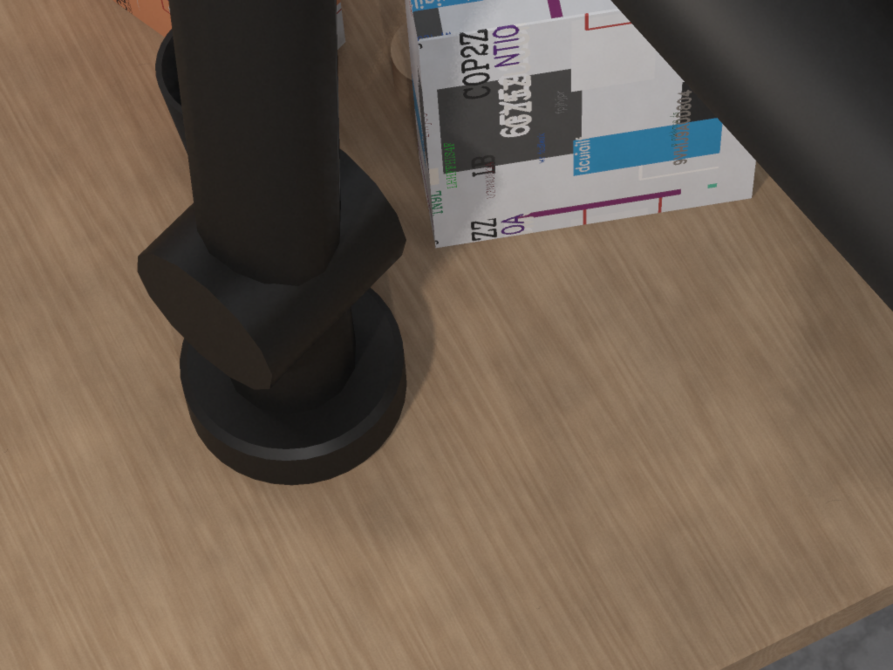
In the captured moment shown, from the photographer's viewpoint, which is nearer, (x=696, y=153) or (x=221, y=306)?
(x=221, y=306)

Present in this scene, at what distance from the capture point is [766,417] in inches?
51.79

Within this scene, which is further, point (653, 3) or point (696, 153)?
point (696, 153)

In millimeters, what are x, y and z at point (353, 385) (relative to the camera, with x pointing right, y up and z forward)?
(-44, -24, 1293)

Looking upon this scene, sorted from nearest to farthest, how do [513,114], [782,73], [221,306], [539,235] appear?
1. [782,73]
2. [221,306]
3. [513,114]
4. [539,235]

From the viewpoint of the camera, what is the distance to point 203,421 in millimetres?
1290

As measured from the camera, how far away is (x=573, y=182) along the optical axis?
1.33 meters

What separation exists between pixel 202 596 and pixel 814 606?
0.29 meters

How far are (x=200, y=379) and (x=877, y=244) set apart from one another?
1.907ft

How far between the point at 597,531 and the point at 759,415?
9.9cm

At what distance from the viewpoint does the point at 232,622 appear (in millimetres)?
1276

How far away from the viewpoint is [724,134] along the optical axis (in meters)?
1.32

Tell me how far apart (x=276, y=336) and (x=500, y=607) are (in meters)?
0.19

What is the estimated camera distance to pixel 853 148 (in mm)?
757

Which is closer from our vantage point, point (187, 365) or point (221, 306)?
point (221, 306)

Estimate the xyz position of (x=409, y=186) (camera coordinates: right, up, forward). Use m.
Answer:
(-0.019, 0.076, 1.386)

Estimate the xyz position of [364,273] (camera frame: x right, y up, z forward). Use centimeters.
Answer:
(-3.6, 2.7, 120.7)

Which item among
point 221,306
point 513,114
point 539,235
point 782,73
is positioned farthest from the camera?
point 539,235

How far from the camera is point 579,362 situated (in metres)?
1.33

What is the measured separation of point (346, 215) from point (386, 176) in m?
0.20

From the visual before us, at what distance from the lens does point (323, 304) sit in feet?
3.92

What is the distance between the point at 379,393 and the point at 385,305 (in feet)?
0.16

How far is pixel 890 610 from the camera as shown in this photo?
6.672ft
